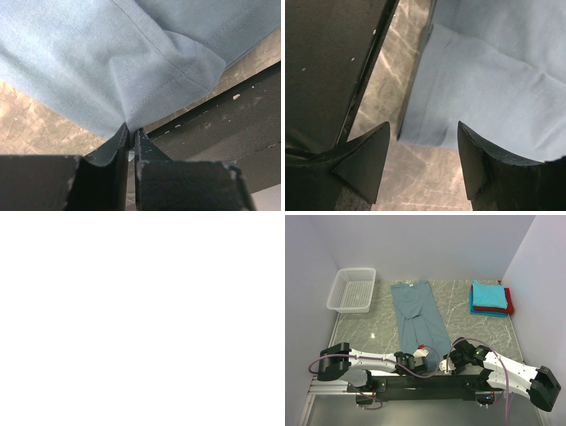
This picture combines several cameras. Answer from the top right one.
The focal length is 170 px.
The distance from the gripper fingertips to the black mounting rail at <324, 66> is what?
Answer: around 9.1 centimetres
